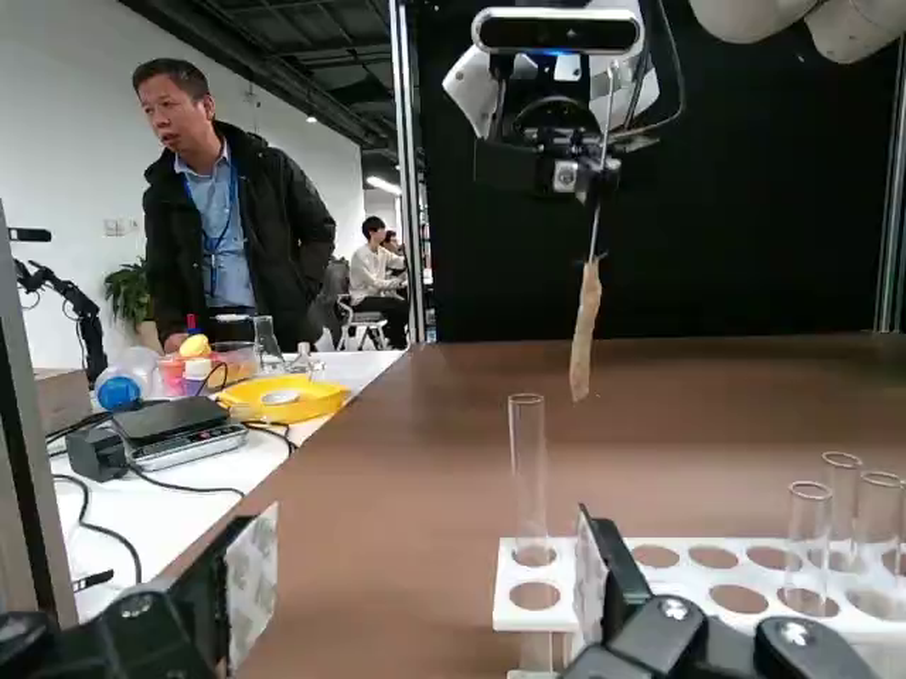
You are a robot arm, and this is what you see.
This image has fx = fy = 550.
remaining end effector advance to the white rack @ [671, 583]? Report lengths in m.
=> about 0.091 meters
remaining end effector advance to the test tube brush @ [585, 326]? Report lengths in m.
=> about 0.335 meters
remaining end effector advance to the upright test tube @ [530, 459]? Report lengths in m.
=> about 0.130 meters
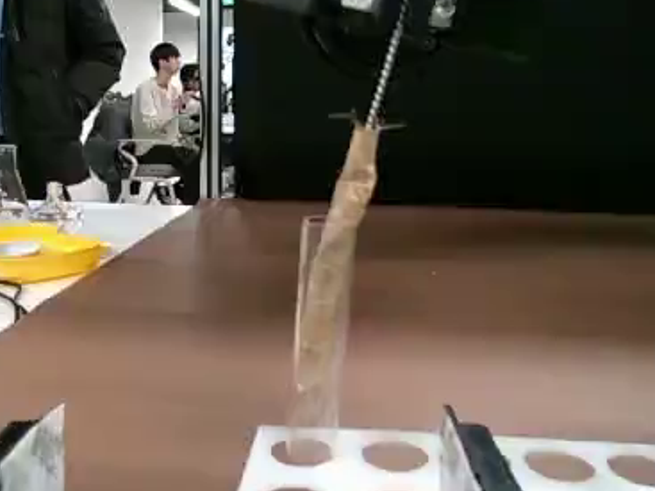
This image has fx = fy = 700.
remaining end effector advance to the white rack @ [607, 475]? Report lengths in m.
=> about 0.072 meters
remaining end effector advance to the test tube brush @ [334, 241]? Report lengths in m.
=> about 0.081 meters
